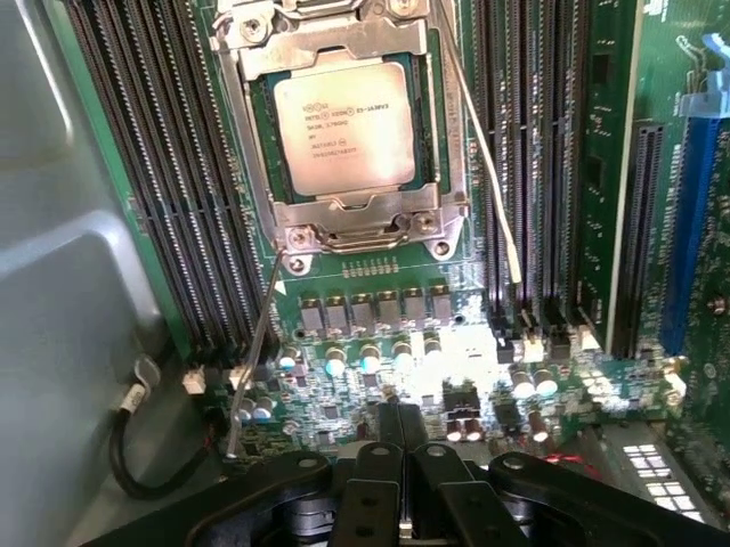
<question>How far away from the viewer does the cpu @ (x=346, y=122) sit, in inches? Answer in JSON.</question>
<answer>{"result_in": 5.8}</answer>
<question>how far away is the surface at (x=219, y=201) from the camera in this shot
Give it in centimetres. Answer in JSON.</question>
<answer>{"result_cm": 16.5}</answer>
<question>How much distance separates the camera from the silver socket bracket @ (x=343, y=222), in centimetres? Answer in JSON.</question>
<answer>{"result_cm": 16.2}</answer>
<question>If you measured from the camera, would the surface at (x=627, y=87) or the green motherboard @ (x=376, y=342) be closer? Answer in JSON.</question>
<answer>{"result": "surface at (x=627, y=87)"}</answer>
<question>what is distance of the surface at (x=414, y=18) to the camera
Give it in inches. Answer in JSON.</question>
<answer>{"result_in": 5.3}</answer>
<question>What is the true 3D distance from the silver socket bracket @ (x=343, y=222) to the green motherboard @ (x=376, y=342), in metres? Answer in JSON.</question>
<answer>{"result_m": 0.057}</answer>
